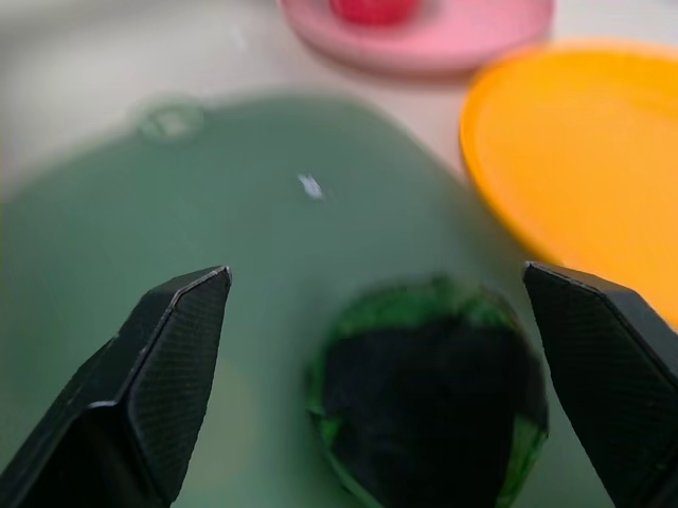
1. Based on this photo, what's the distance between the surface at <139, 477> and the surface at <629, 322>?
about 79 mm
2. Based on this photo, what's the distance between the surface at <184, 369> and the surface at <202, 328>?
about 11 mm
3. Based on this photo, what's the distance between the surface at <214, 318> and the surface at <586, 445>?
about 76 mm
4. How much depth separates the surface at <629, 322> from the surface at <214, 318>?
about 24 mm
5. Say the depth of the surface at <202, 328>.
about 82 mm
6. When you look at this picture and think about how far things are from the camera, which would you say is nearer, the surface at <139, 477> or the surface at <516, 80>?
the surface at <139, 477>
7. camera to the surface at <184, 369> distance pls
about 73 mm
